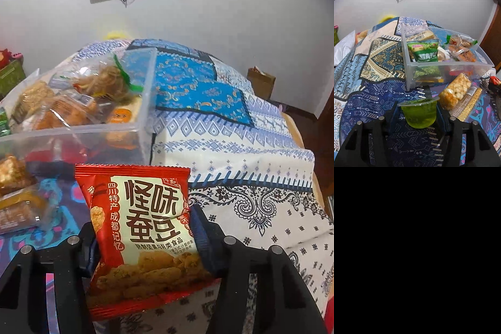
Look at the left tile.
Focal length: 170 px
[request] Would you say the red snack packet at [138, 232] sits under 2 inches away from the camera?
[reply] No.
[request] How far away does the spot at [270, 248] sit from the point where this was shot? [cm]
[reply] That's 6.8 centimeters.
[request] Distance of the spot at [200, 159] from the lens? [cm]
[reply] Around 16.6 centimeters.
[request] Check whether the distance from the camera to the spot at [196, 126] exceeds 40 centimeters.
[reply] No.
